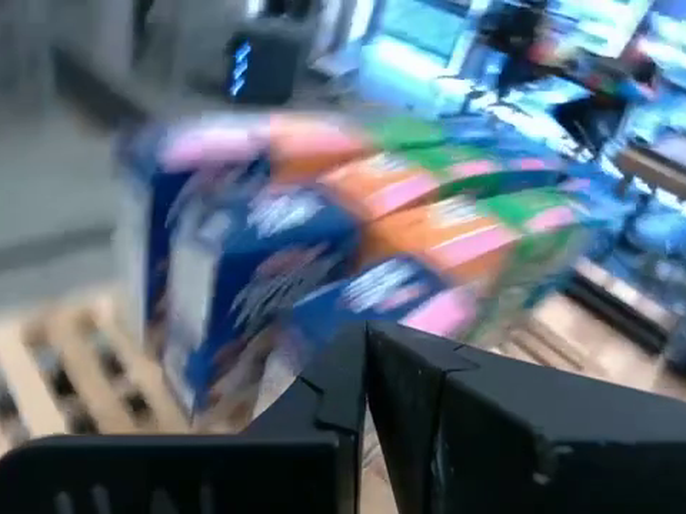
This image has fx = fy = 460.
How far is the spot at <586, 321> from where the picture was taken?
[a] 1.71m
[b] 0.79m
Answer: [b] 0.79m
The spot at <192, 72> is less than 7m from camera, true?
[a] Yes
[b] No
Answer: [a] Yes
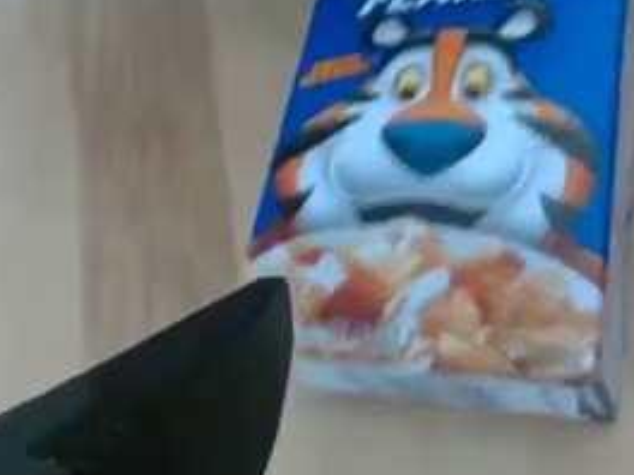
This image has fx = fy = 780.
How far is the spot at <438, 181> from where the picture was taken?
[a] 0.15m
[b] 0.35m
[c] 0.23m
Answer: [a] 0.15m
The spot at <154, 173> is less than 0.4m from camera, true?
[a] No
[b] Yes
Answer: [b] Yes
